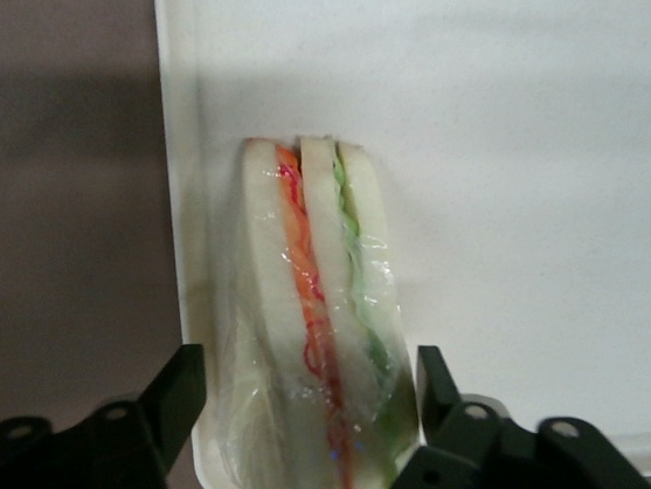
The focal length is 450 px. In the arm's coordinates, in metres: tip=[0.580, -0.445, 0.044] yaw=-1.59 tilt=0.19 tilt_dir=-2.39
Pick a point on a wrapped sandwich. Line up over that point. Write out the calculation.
Wrapped sandwich: pixel (314, 314)
Going straight down, the gripper lands at: (313, 359)
Error right in the picture ≈ -0.001 m
Error up in the picture ≈ 0.028 m
Picture right, in the arm's axes = (cos(yaw), sin(yaw)) = (cos(-1.59), sin(-1.59)) = (-0.019, -1.000)
Picture up, in the arm's axes = (-sin(yaw), cos(yaw)) = (1.000, -0.019)
Move = error right × picture right + error up × picture up = -0.001 × (-0.019, -1.000) + 0.028 × (1.000, -0.019) = (0.028, 0.000) m
New position = tip + move = (0.580, -0.445) + (0.028, 0.000) = (0.608, -0.445) m
Distance to move = √(0.028² + 0.000²) = 0.028 m
Lined up before the move (within 0.02 m)? 0.028 ≥ 0.02, so no
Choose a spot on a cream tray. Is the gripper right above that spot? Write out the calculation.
Cream tray: pixel (531, 103)
Going straight down, the gripper lands at: (313, 359)
Error right in the picture ≈ 0.094 m
Error up in the picture ≈ 0.087 m
Picture right, in the arm's axes = (cos(yaw), sin(yaw)) = (cos(-1.59), sin(-1.59)) = (-0.019, -1.000)
Picture up, in the arm's axes = (-sin(yaw), cos(yaw)) = (1.000, -0.019)
Move = error right × picture right + error up × picture up = 0.094 × (-0.019, -1.000) + 0.087 × (1.000, -0.019) = (0.085, -0.096) m
New position = tip + move = (0.580, -0.445) + (0.085, -0.096) = (0.665, -0.541) m
Distance to move = √(0.085² + (-0.096)²) = 0.128 m
Lined up (within 0.02 m)? 0.128 ≥ 0.02, so no
